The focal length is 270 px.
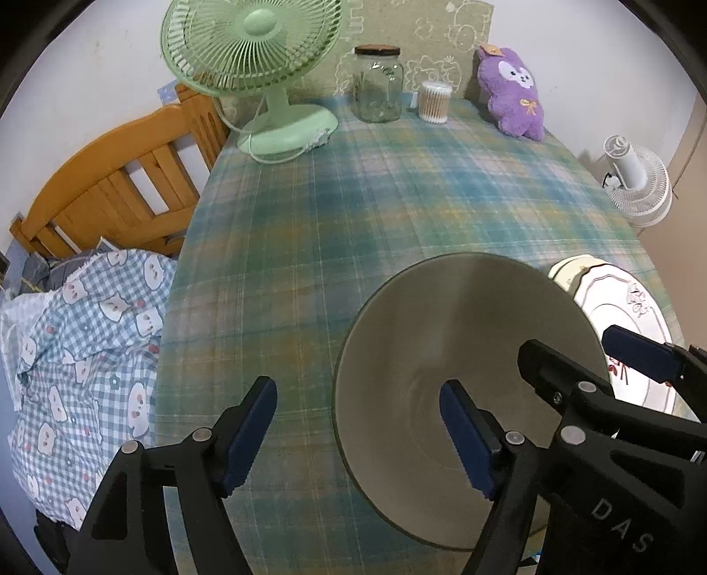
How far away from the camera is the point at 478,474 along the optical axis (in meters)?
0.07

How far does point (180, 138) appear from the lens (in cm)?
41.2

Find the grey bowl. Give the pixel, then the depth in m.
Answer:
(464, 345), 0.135 m

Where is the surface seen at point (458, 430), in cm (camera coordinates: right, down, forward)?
(3.6, 4.3, 8.5)

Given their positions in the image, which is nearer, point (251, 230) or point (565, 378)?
point (565, 378)

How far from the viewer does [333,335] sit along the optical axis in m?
0.21

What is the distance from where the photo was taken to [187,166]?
487 mm

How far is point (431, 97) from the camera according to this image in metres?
0.34

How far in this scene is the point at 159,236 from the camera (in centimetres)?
61.8

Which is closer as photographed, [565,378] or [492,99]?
[565,378]

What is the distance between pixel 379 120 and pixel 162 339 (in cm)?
44.3

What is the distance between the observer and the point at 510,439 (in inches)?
2.60

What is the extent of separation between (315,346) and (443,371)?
105 millimetres

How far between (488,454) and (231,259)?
266mm

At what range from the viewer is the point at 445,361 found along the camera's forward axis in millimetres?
138

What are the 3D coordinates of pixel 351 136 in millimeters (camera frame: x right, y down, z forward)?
(-8, -263, 356)

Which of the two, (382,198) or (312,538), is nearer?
(312,538)

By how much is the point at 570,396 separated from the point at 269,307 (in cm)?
21.7
